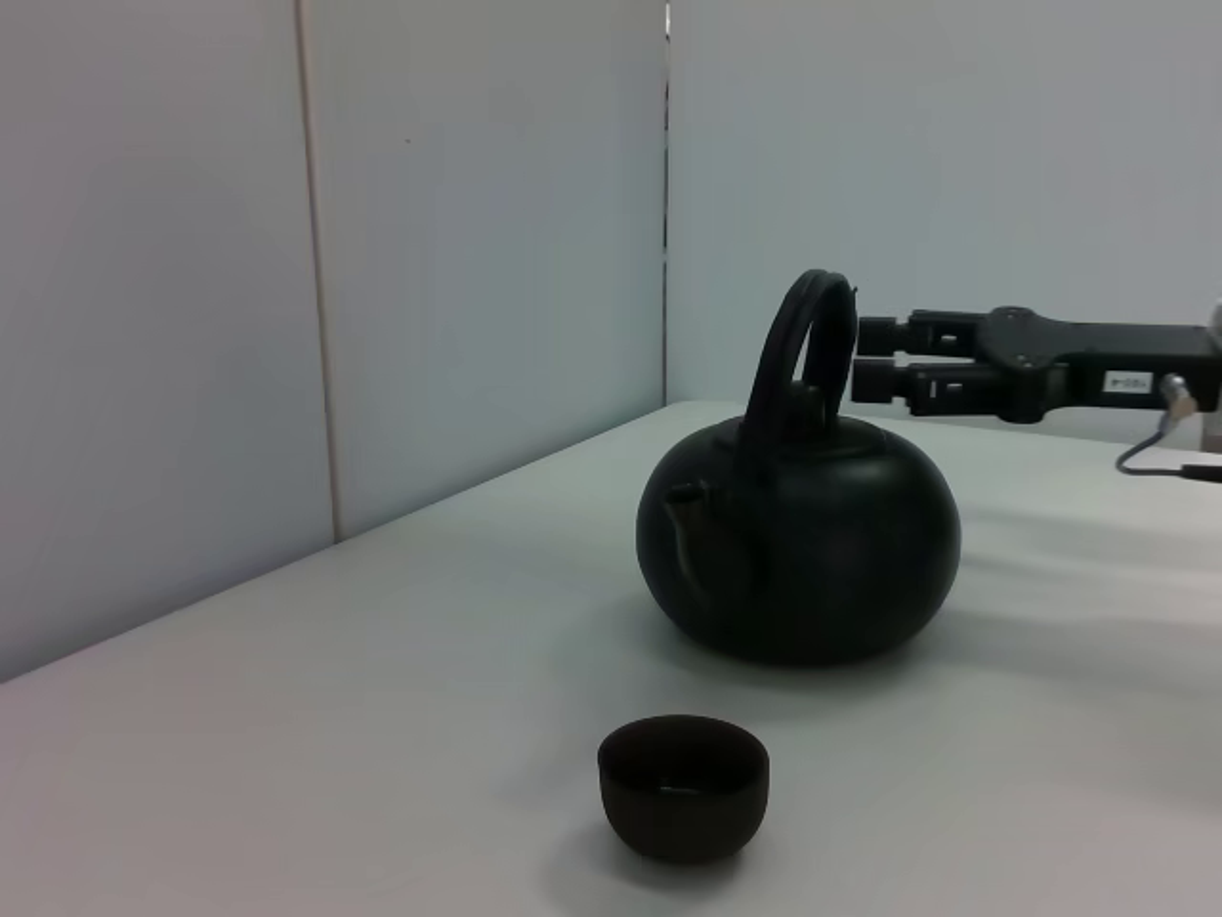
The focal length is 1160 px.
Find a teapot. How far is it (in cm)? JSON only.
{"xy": [799, 526], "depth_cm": 43.5}
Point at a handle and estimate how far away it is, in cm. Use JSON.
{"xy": [821, 304], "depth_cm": 46.5}
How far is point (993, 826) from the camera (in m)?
0.360
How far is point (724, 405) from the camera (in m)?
0.948
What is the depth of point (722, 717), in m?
0.431
